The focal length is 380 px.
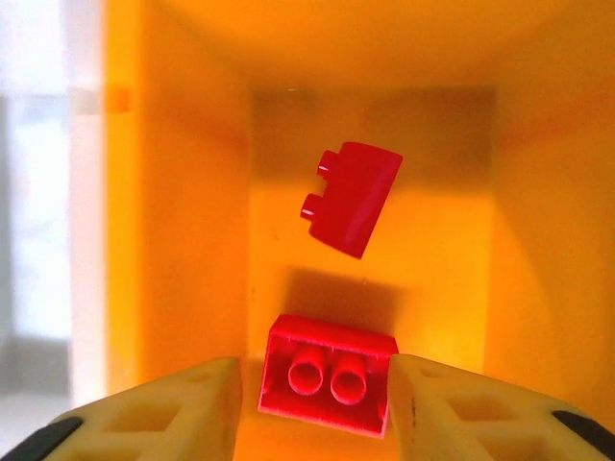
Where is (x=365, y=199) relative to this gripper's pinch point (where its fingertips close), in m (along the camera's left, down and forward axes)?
(-0.016, -0.045, 0.024)

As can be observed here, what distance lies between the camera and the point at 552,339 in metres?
0.099

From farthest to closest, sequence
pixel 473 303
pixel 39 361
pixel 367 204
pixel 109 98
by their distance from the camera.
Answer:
pixel 39 361 > pixel 473 303 > pixel 367 204 > pixel 109 98

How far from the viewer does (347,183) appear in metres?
0.121

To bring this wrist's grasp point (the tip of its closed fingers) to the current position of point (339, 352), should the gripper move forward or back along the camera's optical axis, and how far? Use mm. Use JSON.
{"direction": "forward", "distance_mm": 47}

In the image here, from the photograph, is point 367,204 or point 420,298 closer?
point 367,204

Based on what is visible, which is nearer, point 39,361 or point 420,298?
point 420,298

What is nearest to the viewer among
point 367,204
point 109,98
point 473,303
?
point 109,98

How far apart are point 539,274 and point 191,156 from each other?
0.348ft

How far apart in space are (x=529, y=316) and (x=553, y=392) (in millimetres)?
23

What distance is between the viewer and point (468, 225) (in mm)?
147

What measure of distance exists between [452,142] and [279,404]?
120 millimetres

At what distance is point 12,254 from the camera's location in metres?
0.180

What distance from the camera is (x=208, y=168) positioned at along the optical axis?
0.390 feet

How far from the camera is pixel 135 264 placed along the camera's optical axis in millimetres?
87

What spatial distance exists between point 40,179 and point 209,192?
110 millimetres

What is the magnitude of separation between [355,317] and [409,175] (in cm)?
6.2

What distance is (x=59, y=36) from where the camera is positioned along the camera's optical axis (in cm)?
16.8

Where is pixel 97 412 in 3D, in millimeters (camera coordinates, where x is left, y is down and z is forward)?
(37, 32, 65)

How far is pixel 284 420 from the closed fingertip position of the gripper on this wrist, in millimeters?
88

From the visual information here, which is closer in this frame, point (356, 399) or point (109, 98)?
point (109, 98)

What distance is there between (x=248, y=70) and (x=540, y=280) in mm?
115

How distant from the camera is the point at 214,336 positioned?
130 millimetres

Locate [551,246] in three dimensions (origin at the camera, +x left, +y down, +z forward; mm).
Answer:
(-66, 4, 102)

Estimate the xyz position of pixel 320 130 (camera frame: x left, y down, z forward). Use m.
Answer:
(-0.004, -0.041, 0.153)

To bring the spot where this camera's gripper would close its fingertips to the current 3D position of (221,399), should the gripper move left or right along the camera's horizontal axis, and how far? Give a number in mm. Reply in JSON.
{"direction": "left", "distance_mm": 19}

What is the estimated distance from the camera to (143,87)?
0.280 feet
